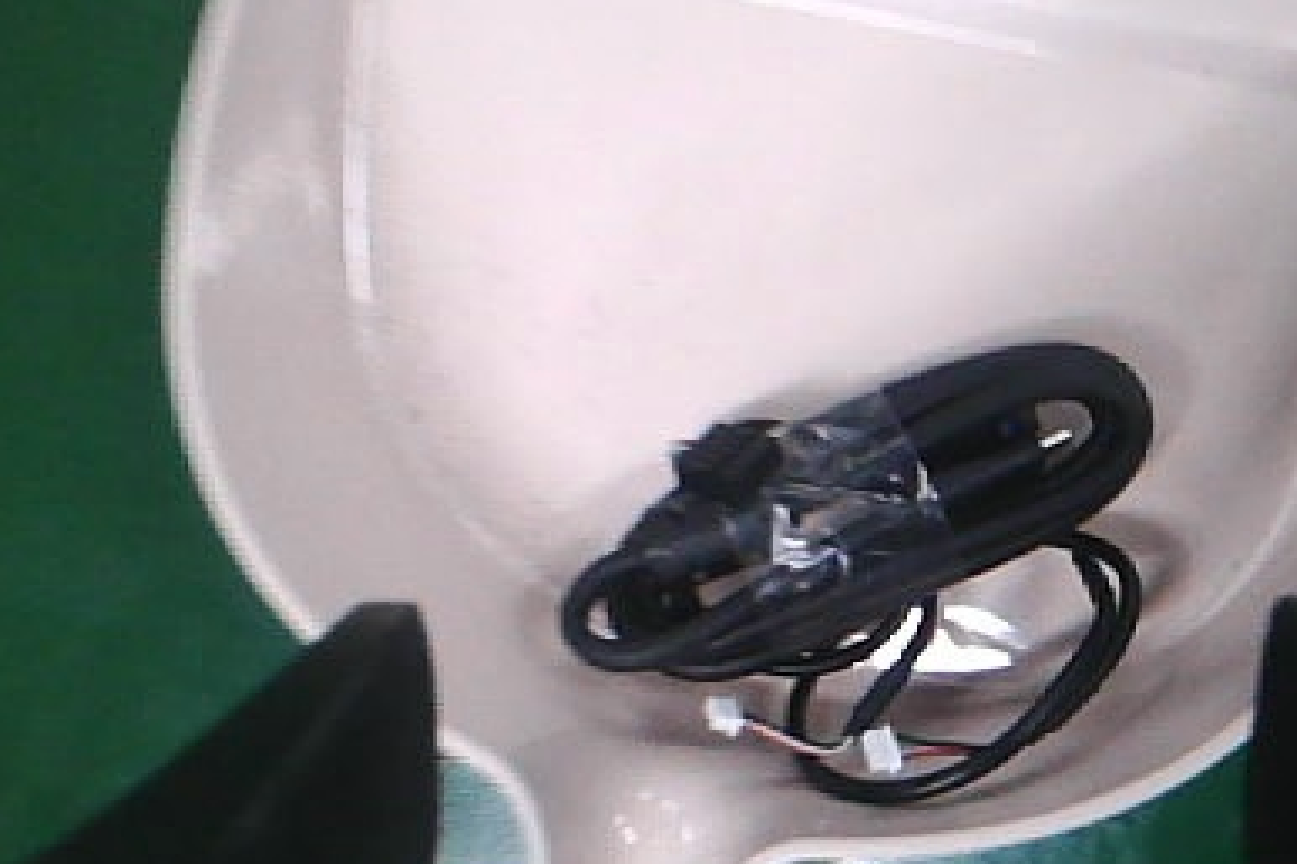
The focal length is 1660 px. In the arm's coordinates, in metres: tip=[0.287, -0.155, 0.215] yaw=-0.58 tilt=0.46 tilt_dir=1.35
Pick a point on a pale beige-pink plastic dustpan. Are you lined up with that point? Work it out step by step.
Pale beige-pink plastic dustpan: pixel (599, 136)
Spot straight below the gripper: (1006, 526)
Error right in the picture ≈ -0.084 m
Error up in the picture ≈ 0.073 m
Picture right, in the arm's axes = (cos(yaw), sin(yaw)) = (cos(-0.58), sin(-0.58)) = (0.836, -0.548)
Picture up, in the arm's axes = (-sin(yaw), cos(yaw)) = (0.548, 0.836)
Move = error right × picture right + error up × picture up = -0.084 × (0.836, -0.548) + 0.073 × (0.548, 0.836) = (-0.030, 0.107) m
Target = tip + move = (0.287, -0.155) + (-0.030, 0.107) = (0.257, -0.048) m
Length of the move = √((-0.030)² + 0.107²) = 0.111 m
Lined up (within 0.02 m)? 0.111 ≥ 0.02, so no
